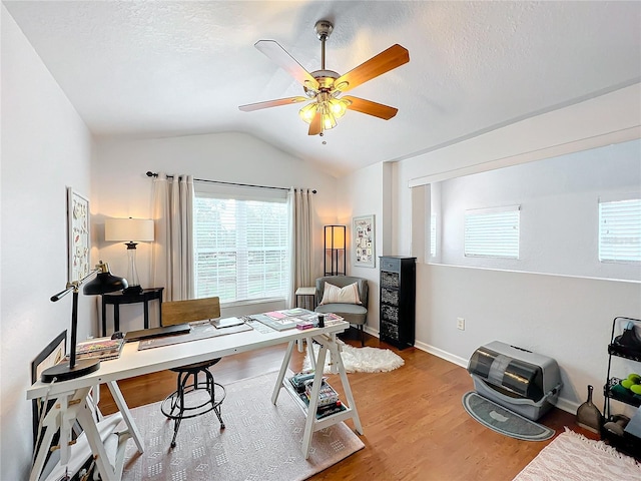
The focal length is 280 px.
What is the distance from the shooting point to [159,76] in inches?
84.5

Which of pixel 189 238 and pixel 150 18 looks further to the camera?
pixel 189 238

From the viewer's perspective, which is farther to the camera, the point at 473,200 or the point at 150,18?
the point at 473,200

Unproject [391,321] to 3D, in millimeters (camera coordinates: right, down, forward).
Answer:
(909, 1038, 3635)

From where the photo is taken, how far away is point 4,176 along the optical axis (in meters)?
1.30

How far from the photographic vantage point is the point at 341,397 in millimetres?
2484

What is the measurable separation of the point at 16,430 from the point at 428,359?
3.34 metres

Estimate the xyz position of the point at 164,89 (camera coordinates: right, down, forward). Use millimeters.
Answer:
(-1300, -1258, 2355)

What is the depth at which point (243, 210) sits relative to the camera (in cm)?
408

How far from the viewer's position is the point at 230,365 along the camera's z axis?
3.16 meters

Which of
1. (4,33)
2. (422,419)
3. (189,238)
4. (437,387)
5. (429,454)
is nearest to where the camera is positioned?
(4,33)

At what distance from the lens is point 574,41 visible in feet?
5.58

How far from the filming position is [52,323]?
5.99 ft

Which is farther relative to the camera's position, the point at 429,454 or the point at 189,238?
the point at 189,238

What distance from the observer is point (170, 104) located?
2660mm

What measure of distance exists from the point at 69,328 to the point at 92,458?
100 cm

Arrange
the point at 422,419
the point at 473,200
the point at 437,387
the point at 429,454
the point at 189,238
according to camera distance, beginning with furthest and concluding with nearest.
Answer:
the point at 473,200, the point at 189,238, the point at 437,387, the point at 422,419, the point at 429,454

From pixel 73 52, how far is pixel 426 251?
368 centimetres

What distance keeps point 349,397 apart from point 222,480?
879 mm

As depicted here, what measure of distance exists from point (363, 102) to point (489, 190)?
3524 millimetres

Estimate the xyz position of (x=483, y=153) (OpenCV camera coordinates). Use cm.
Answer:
(160, -85, 278)

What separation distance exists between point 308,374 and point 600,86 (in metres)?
3.04

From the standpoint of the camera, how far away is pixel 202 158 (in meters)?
3.73
